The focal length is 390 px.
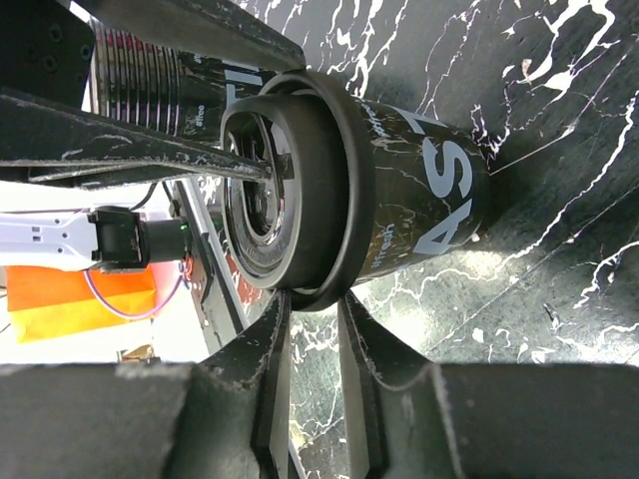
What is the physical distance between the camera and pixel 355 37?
0.25 metres

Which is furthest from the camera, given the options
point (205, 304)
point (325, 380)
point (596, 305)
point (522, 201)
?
point (205, 304)

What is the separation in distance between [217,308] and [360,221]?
0.45 m

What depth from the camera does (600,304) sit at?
0.15 meters

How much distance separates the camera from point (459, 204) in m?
0.15

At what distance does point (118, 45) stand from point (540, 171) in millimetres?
253

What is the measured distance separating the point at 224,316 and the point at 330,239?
414mm

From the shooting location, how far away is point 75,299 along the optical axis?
79.2cm

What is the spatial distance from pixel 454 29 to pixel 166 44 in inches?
5.40

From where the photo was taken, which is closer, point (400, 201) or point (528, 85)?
point (400, 201)

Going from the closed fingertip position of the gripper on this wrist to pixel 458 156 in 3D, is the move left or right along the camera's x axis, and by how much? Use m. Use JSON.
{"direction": "right", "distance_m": 0.057}

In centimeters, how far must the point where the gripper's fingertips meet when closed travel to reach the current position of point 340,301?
2.3

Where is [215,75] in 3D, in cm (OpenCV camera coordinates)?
(-7.8, -12.2, 28.1)

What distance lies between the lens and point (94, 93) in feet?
0.80

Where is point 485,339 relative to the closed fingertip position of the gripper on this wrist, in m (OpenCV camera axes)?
(0.081, 0.028, 0.042)

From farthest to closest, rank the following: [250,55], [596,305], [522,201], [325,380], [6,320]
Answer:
[6,320]
[325,380]
[522,201]
[596,305]
[250,55]

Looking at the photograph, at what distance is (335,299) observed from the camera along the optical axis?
13.2 cm

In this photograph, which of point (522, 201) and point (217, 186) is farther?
point (217, 186)

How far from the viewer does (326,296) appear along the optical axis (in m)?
0.13

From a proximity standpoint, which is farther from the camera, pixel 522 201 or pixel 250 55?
pixel 522 201

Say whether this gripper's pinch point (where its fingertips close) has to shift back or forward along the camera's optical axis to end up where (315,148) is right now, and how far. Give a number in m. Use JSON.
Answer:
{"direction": "back", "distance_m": 0.032}

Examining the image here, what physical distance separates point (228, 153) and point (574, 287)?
142mm

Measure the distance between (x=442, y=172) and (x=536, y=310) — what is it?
7.7 cm

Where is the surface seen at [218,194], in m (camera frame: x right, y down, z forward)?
(-0.132, -0.062, 0.491)

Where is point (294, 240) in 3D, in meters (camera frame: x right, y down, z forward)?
(-0.009, -0.001, 0.121)

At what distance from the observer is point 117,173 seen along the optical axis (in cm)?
14.4

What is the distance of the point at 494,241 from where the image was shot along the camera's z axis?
18.2cm
